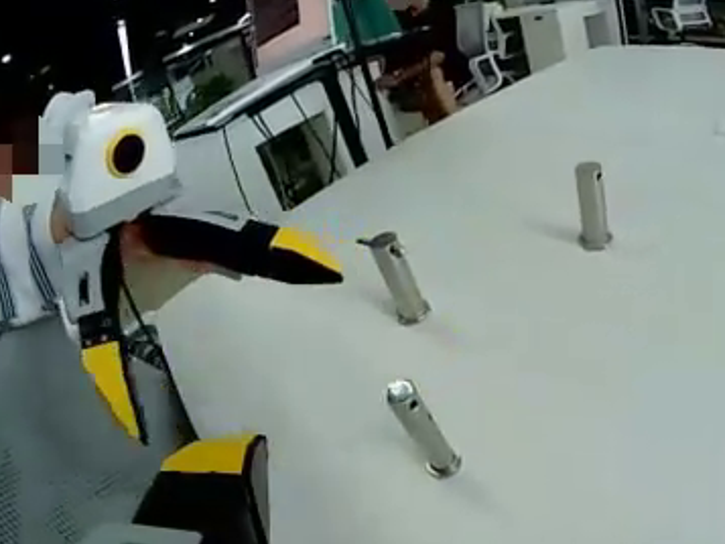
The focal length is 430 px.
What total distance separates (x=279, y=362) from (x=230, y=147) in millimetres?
1785

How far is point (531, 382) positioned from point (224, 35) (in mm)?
5772

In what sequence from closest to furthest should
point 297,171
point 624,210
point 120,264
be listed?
point 120,264, point 624,210, point 297,171

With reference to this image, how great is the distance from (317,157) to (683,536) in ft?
7.927

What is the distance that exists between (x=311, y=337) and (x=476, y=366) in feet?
0.461

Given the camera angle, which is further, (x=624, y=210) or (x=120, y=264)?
(x=624, y=210)

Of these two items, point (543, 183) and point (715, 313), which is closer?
point (715, 313)

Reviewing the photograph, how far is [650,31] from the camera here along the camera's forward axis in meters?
3.181

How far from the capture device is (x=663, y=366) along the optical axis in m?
0.184

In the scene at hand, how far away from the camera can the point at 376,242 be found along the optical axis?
28.0cm

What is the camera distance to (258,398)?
0.303 metres

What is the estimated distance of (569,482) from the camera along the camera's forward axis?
163 millimetres

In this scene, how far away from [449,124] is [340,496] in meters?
0.607

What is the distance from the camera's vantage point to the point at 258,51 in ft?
2.750

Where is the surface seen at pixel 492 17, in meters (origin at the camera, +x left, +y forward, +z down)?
(-0.985, 3.079, -2.180)

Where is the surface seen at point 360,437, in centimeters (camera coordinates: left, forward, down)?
(0.5, 23.9, 9.6)

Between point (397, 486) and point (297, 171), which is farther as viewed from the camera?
point (297, 171)

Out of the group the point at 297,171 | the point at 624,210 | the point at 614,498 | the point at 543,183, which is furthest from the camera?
the point at 297,171

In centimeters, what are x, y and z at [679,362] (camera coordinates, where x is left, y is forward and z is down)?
(-16.5, 18.0, 5.2)

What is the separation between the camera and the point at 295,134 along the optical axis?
2.333 metres

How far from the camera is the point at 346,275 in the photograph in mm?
393

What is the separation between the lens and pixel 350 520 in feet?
0.642

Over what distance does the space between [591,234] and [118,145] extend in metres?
0.315
